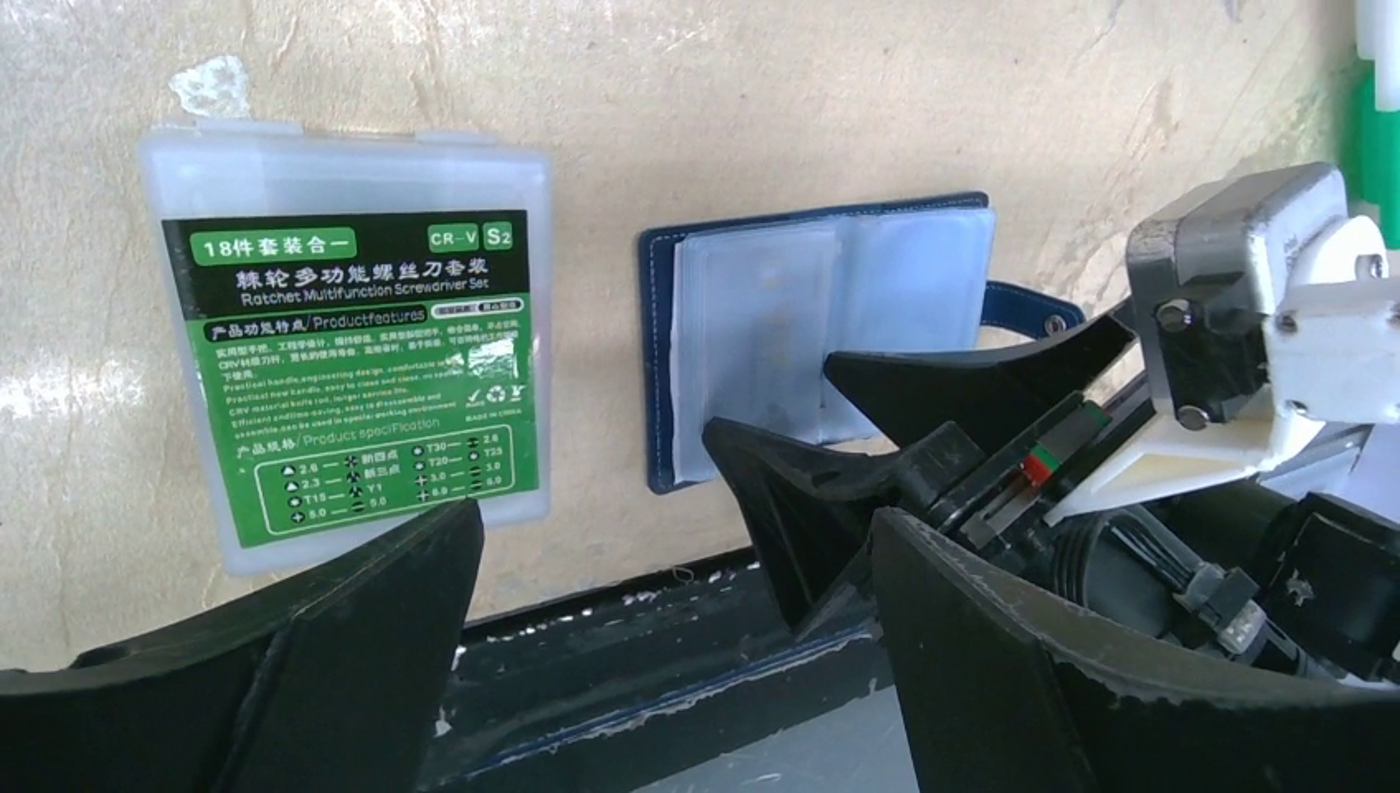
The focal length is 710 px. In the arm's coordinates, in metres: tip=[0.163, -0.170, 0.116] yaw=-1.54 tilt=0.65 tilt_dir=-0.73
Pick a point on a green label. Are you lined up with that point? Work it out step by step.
Green label: at (367, 379)
Spot straight below the gripper: (532, 365)
Error right in the picture ≈ -0.051 m
Error up in the picture ≈ 0.018 m
Picture right, in the arm's axes = (cos(yaw), sin(yaw)) = (cos(-1.54), sin(-1.54)) = (0.031, -1.000)
Picture up, in the arm's axes = (-sin(yaw), cos(yaw)) = (1.000, 0.031)
Move = error right × picture right + error up × picture up = -0.051 × (0.031, -1.000) + 0.018 × (1.000, 0.031) = (0.016, 0.052) m
New position = tip + move = (0.163, -0.170) + (0.016, 0.052) = (0.179, -0.118) m
Distance to move = √(0.016² + 0.052²) = 0.054 m
Lined up (within 0.02 m)? 0.054 ≥ 0.02, so no
